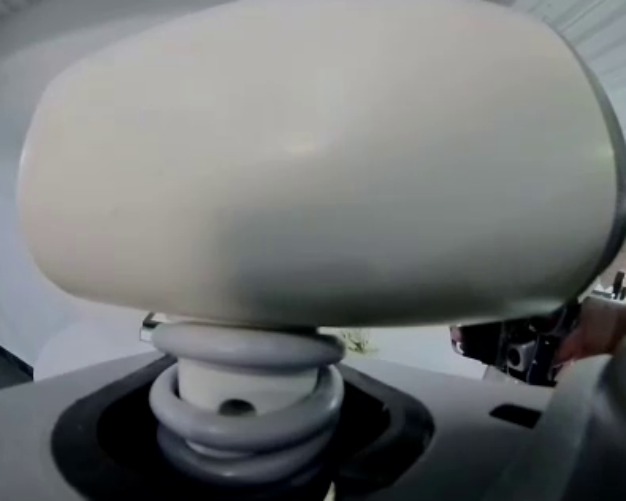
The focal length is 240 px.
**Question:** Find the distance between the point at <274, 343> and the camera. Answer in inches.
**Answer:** 2.5in

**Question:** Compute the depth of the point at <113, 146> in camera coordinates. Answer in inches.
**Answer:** 1.7in

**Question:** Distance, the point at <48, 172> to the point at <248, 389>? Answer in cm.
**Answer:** 9.0cm

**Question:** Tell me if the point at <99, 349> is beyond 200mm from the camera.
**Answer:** yep

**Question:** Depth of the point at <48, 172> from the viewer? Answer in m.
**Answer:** 0.040m

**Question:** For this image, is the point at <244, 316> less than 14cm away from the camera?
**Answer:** yep

